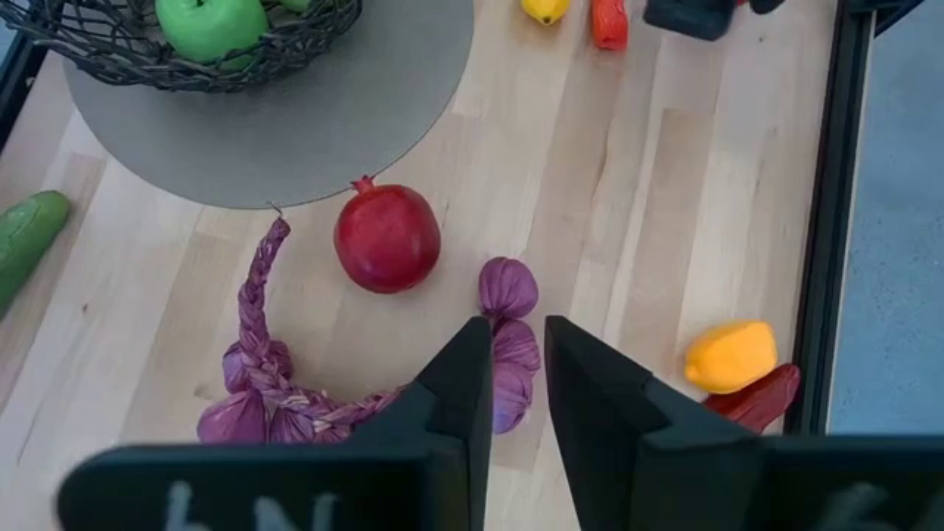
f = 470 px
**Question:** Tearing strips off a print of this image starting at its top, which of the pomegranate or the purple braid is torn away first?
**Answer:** the pomegranate

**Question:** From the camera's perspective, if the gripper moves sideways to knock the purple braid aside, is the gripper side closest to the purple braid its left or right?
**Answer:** left

